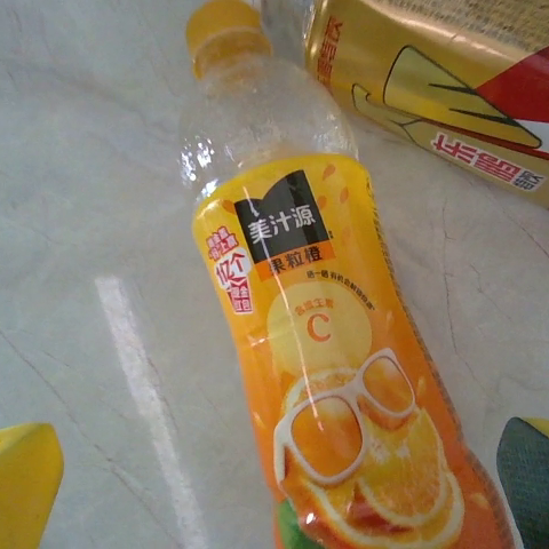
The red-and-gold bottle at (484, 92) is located 0.11 m from the end effector's fingertips.
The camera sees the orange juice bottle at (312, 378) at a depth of 0.12 m.
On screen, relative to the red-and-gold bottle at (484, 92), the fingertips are lower.
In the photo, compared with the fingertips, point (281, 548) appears lower.
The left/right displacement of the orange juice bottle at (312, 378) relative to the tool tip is 0.01 m to the right.
